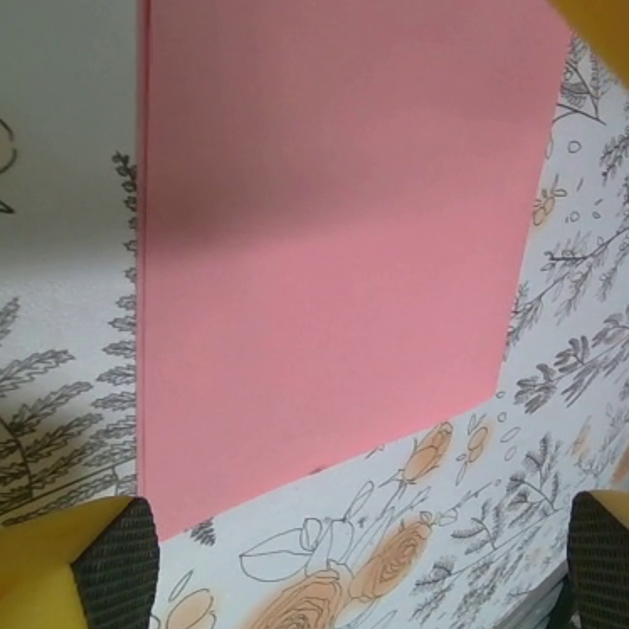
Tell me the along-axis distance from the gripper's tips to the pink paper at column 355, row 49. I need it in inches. 1.4
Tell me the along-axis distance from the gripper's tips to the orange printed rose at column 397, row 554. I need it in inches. 2.6
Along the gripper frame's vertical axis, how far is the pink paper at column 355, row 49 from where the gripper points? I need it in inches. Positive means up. 2.4
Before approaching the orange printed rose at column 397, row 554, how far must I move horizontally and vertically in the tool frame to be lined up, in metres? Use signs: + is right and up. [0.012, -0.081]
